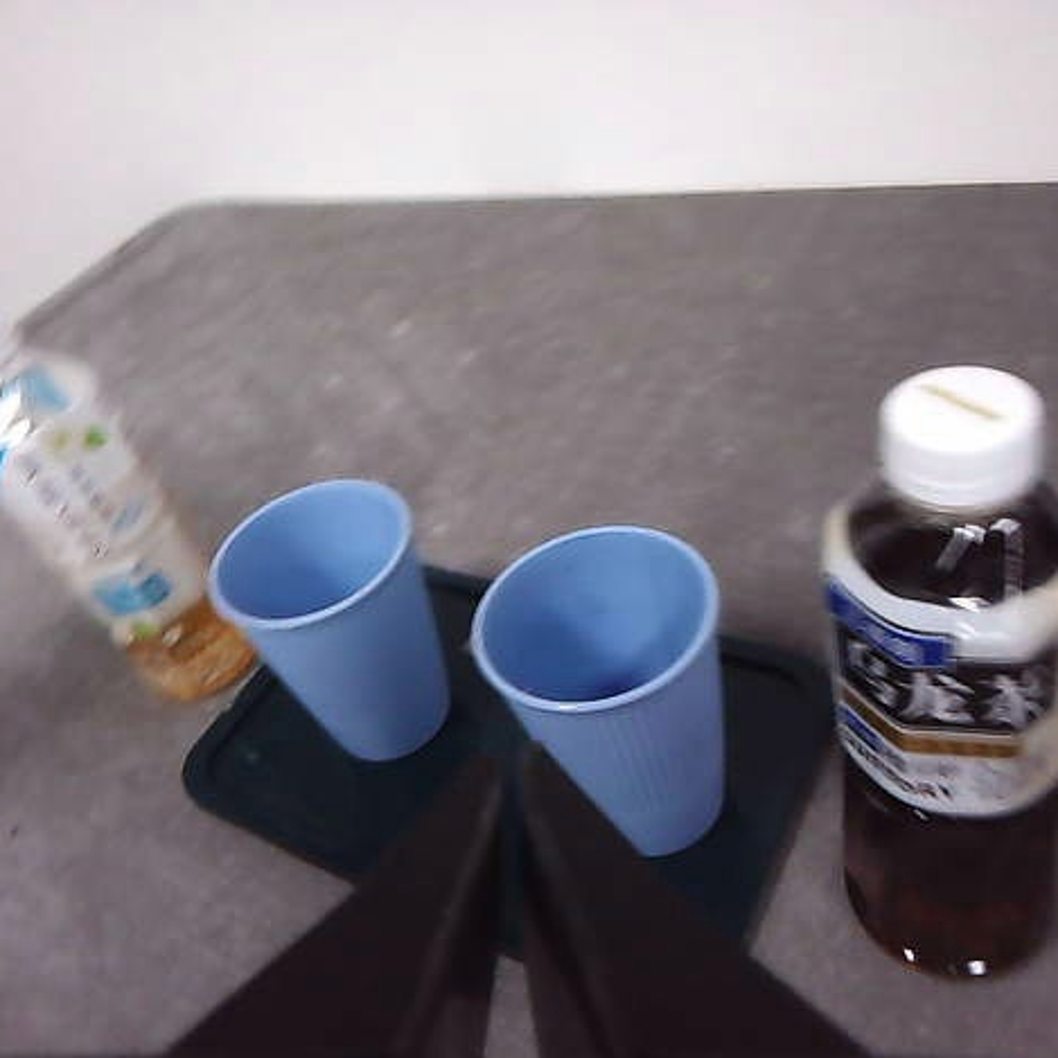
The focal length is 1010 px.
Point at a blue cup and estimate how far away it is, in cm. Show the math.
Pixel: (314, 576)
Edge pixels: (266, 506), (447, 707)
Apparent span = √((447 − 266)² + (707 − 506)²) = 270 px
Physical span ≈ 11.9 cm
Distance = focal length × physical span / apparent span = 1010 × 11.9 / 270 = 44.5 cm
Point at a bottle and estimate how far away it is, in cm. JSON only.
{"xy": [962, 562], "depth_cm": 22.3}
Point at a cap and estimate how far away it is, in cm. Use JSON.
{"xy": [962, 429], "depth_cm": 21.8}
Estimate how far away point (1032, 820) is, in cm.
27.3
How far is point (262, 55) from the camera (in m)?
0.87
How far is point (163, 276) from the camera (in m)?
0.93
